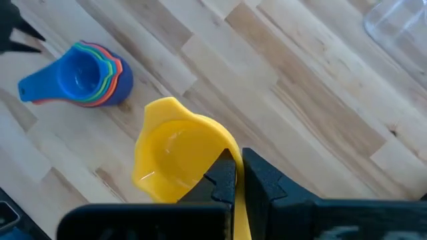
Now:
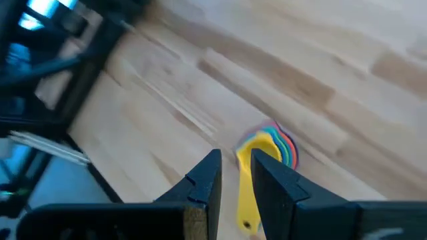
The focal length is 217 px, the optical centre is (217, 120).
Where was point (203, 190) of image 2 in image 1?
on the gripper
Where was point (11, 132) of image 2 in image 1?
out of view
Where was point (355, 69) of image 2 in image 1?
[213, 14]
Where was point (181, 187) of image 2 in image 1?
on the gripper
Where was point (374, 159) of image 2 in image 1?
[213, 103]
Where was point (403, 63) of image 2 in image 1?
[251, 17]
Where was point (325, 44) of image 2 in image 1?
out of view
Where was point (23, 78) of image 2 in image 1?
out of view
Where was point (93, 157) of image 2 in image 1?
out of view
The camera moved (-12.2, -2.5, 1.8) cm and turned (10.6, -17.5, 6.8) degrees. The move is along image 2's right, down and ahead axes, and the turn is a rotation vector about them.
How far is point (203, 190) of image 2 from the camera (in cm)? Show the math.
In image 1: it moves with the camera, so can't triangulate
Estimated depth ≈ 6.4 cm
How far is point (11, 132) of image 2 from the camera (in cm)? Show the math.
In image 1: out of view, so can't triangulate
Estimated depth ≈ 45.2 cm
